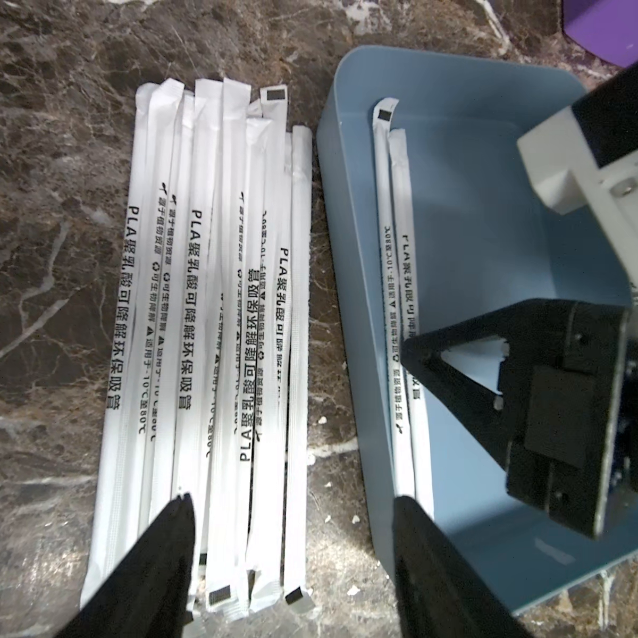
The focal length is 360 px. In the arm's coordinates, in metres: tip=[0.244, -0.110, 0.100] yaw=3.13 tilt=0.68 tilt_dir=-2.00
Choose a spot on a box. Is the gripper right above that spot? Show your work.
Box: at (502, 221)
Spot straight below the gripper: (232, 445)
Gap right in the picture ≈ 0.183 m
Gap up in the picture ≈ 0.125 m
Picture right, in the arm's axes = (cos(yaw), sin(yaw)) = (cos(3.13), sin(3.13)) = (-1.000, 0.012)
Picture up, in the arm's axes = (-sin(yaw), cos(yaw)) = (-0.012, -1.000)
Move = gap right × picture right + gap up × picture up = 0.183 × (-1.000, 0.012) + 0.125 × (-0.012, -1.000) = (-0.184, -0.123) m
Goal = tip + move = (0.244, -0.110) + (-0.184, -0.123) = (0.060, -0.233) m
Length of the move = √((-0.184)² + (-0.123)²) = 0.221 m
Lined up (within 0.02 m)? 0.221 ≥ 0.02, so no
